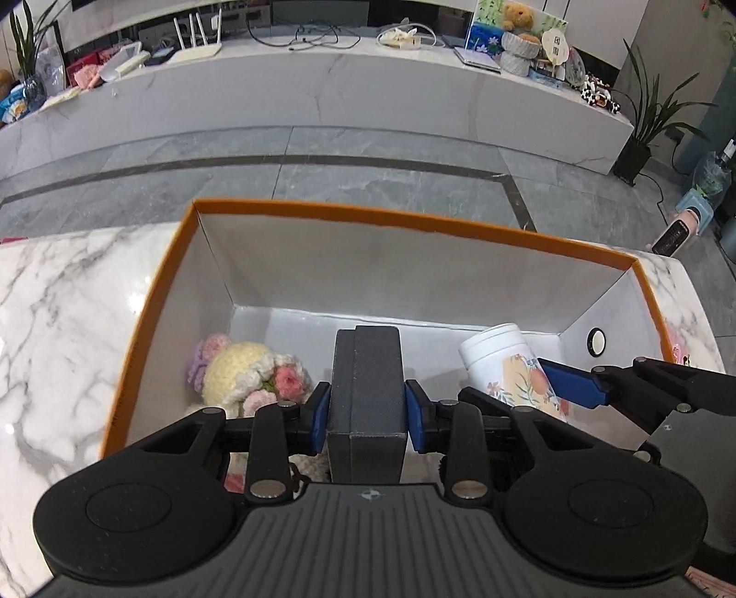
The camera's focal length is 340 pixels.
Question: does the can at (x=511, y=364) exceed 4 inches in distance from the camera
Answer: yes

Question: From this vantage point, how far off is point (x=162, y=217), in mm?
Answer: Approximately 851 millimetres.

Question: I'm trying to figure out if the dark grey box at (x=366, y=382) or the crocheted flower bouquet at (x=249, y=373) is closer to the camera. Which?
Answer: The dark grey box is the nearer one.

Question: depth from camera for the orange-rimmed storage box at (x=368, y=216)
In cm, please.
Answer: It's roughly 17.7 centimetres from the lens.

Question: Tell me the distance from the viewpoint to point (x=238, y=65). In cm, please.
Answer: Roughly 87.7 centimetres from the viewpoint.

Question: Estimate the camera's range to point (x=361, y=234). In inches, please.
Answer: Somewhere near 7.4 inches.

